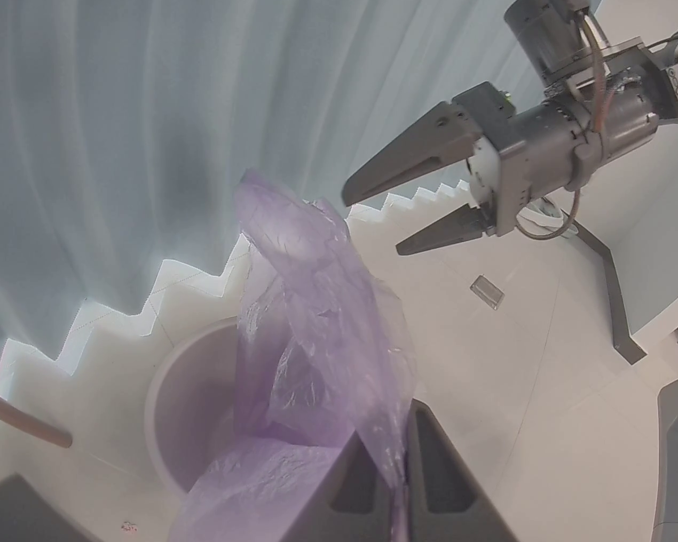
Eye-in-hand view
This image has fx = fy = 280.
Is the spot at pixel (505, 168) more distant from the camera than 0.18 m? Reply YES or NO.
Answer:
NO
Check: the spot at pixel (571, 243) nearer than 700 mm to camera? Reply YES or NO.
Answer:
NO
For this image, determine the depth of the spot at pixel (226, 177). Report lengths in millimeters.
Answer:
Its depth is about 465 mm.
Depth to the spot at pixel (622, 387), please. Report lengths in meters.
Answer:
I'd estimate 0.661 m.
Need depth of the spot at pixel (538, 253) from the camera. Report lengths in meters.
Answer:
I'd estimate 1.199 m.
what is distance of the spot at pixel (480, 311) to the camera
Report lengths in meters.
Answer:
0.794 m from the camera.
